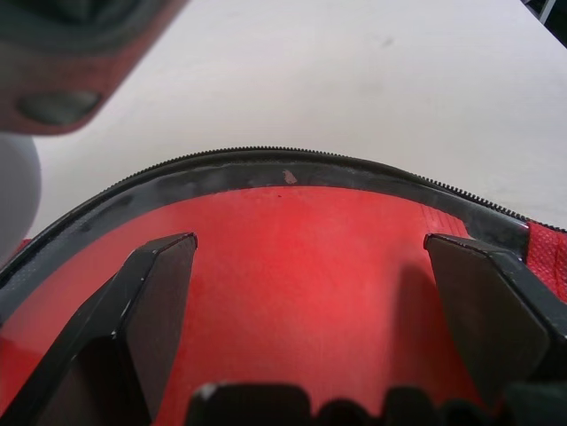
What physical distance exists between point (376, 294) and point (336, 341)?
0.061 ft

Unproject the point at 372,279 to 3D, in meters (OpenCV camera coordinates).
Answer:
(0.025, 0.021, 0.106)

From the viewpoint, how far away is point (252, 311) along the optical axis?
0.10 metres

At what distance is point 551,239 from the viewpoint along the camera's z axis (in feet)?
0.35

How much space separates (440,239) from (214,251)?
6.9 centimetres

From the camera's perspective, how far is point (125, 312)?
61 mm

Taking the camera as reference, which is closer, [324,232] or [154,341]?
[154,341]

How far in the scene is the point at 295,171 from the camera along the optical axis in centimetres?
14.7

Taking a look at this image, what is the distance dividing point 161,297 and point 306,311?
0.04m

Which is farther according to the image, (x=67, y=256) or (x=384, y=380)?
(x=67, y=256)

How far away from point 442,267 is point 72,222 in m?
0.13

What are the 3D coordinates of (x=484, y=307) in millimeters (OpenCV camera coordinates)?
(41, 20, 74)

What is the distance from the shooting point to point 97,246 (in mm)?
126

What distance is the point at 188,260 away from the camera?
0.326ft

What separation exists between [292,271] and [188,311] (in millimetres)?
33

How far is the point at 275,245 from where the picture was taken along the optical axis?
0.12 m

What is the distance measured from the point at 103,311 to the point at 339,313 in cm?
6.1

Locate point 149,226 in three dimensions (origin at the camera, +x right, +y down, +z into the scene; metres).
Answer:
(-0.051, 0.006, 0.128)

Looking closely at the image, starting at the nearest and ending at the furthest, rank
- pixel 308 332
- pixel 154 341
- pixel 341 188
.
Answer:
pixel 154 341
pixel 308 332
pixel 341 188

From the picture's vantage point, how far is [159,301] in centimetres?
7.3

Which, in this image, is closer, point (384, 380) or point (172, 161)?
point (384, 380)

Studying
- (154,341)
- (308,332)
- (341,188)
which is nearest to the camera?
(154,341)

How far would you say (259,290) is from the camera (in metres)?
0.10
